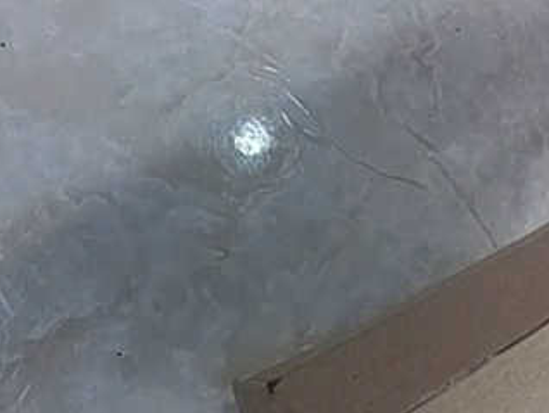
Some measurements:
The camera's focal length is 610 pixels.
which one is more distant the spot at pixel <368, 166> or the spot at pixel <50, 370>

My answer is the spot at pixel <368, 166>.

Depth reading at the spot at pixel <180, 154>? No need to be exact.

It's 0.29 m away.

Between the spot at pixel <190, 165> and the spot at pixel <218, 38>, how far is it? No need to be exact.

Around 0.08 m.

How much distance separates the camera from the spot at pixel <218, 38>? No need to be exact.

Roughly 0.32 m.

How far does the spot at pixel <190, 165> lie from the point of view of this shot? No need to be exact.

Somewhere near 0.29 m.

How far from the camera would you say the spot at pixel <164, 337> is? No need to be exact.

The camera is 0.26 m from the spot at pixel <164, 337>.

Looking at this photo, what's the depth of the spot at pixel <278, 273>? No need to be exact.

Approximately 0.29 m.

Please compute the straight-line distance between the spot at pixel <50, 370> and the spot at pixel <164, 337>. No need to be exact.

Looks like 0.05 m.

